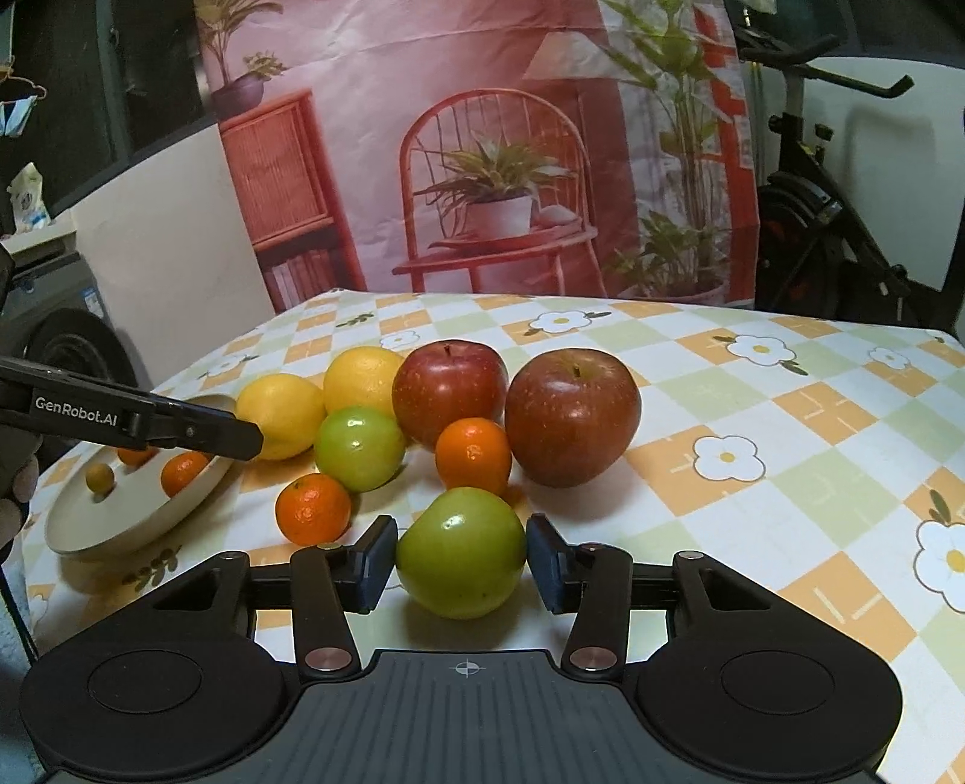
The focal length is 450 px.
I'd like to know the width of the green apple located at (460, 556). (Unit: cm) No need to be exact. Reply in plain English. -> The physical width of the green apple located at (460, 556) comes out to 4cm.
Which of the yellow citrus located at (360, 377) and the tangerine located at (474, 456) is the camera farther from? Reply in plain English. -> Seen from the camera, of the yellow citrus located at (360, 377) and the tangerine located at (474, 456) the further one is the yellow citrus.
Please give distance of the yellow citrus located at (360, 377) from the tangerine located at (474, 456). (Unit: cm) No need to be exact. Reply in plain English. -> Measured point to point, the yellow citrus located at (360, 377) and the tangerine located at (474, 456) are 10cm apart.
